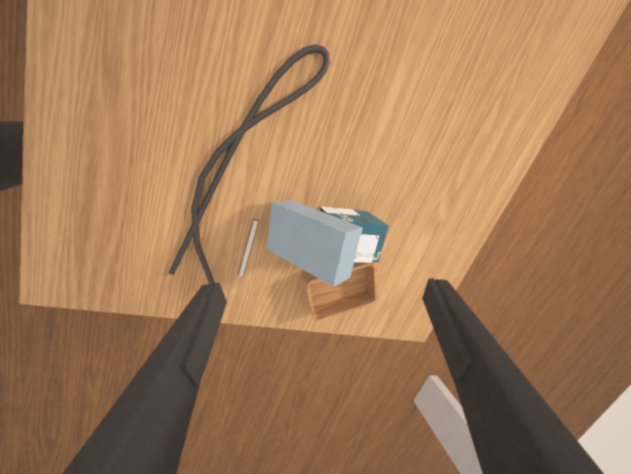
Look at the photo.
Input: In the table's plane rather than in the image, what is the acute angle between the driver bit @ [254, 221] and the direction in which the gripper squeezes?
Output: 68°
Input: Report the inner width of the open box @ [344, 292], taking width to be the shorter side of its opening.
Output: 0.061 meters
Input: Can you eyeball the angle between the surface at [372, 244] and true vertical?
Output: 90°
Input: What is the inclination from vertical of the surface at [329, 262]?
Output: 34°
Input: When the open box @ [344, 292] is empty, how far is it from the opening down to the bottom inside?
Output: 0.026 meters
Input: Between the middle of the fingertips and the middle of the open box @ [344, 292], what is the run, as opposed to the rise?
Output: 0.181 meters
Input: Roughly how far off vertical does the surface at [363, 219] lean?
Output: 1°
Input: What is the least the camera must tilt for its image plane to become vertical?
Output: 61°
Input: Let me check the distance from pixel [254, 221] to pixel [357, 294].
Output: 0.189 meters
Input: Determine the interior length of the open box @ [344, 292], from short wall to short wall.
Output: 0.088 meters
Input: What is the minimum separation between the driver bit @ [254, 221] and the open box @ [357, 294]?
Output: 0.074 meters
